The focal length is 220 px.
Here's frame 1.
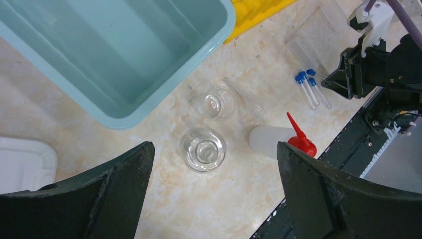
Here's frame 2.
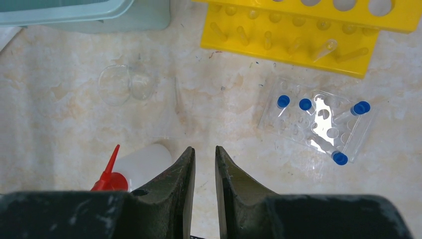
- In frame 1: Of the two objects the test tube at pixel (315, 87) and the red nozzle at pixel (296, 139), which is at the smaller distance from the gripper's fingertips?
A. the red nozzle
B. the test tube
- A. the red nozzle
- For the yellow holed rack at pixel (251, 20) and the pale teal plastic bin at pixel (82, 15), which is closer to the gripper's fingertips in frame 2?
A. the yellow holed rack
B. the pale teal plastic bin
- B. the pale teal plastic bin
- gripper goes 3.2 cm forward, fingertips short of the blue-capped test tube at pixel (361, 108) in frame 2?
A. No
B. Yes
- B. Yes
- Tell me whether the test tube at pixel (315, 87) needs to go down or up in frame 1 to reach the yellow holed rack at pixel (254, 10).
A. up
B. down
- A. up
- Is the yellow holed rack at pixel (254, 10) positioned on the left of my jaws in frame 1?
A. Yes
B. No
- B. No
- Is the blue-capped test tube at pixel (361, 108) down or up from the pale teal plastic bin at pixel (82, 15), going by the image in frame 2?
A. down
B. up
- A. down
